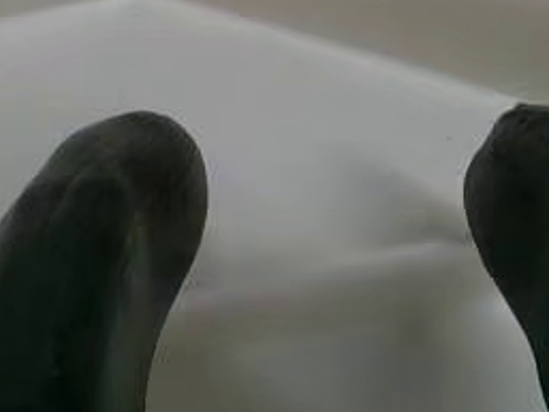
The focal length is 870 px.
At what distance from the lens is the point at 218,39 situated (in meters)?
0.139

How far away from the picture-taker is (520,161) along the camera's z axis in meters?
0.087

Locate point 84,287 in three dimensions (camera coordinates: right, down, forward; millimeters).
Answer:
(-14, 6, 66)

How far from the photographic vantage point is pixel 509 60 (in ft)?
0.421

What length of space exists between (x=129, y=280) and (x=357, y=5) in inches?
2.86

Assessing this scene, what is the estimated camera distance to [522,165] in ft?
0.286

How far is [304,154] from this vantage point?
0.129 metres

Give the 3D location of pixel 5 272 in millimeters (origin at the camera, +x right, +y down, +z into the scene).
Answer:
(-21, 5, 67)

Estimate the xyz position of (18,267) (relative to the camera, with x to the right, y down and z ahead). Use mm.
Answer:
(-20, 5, 66)

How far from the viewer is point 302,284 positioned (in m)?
0.118

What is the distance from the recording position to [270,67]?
0.447 ft

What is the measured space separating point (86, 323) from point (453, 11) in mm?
81

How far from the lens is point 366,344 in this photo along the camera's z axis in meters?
0.114

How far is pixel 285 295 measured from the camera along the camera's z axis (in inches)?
4.65
